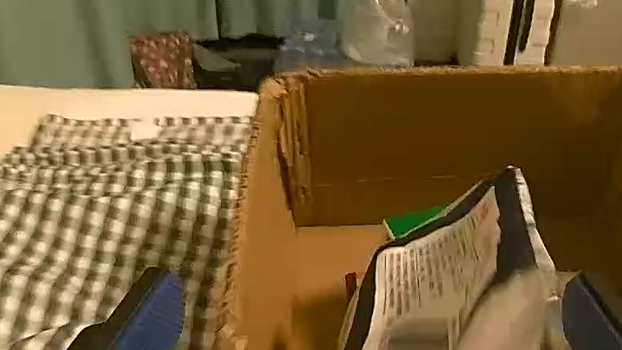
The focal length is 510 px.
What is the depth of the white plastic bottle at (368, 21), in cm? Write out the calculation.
True size ~ 22.2 cm
Endpoints: (345, 21), (411, 21)
Size in pixels = 411 - 345 = 66 px
Distance = focal length * true size / size in pixels = 510 * 22.2 / 66 = 171.5 cm
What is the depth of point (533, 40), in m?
1.72
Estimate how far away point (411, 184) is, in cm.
38.3
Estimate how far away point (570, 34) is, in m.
1.69
